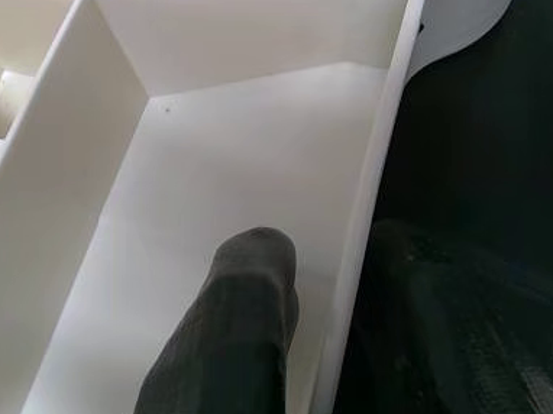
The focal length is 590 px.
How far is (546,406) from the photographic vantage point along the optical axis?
61 millimetres

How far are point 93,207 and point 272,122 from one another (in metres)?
0.05

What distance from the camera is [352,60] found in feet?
0.44

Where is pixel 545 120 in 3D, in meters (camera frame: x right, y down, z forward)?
(0.057, -0.018, 0.126)

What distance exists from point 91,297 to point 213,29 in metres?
0.06

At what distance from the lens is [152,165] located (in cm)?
13.8

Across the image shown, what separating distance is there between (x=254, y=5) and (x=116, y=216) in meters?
0.06

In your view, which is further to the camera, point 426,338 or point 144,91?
point 144,91

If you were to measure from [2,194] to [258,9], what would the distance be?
6.2 centimetres

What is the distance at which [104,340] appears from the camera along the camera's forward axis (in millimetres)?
125

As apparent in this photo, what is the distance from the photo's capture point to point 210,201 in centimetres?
13.2

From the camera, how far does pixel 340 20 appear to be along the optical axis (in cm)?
12.5

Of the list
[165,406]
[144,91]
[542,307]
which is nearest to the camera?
[165,406]

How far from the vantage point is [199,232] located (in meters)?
0.13

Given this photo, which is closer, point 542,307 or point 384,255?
point 384,255

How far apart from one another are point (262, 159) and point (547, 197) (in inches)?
2.35

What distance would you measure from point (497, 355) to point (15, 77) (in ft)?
0.42

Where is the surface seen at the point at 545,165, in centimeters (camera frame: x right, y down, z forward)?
(5.6, -0.9, 12.2)

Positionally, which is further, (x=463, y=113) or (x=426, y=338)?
(x=463, y=113)

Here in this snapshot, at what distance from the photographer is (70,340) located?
12.7 centimetres

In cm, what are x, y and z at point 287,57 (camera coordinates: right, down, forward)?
(0.3, -3.4, 13.5)

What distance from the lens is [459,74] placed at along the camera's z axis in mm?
129

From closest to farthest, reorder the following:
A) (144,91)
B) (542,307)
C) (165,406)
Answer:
(165,406)
(542,307)
(144,91)
